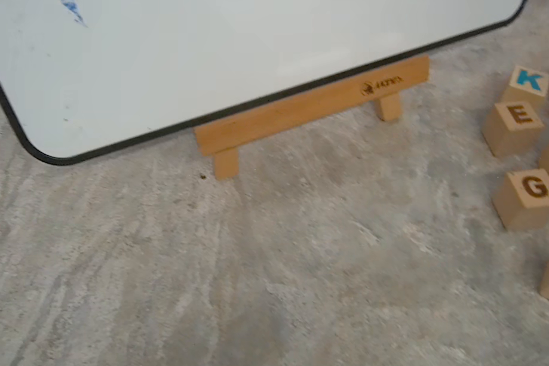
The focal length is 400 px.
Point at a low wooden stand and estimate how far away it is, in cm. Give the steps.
Pixel: (378, 85)
Edges: (205, 155), (423, 82)
Span in pixels = sqrt((423 - 205)**2 + (155 - 82)**2) = 230 px
Real span ~ 18.1 cm
Depth = focal length * real span / span in pixels = 400 * 18.1 / 230 = 31.5 cm
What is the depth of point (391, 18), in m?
0.317
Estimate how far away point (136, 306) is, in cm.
27.3
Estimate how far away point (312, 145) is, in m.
0.349
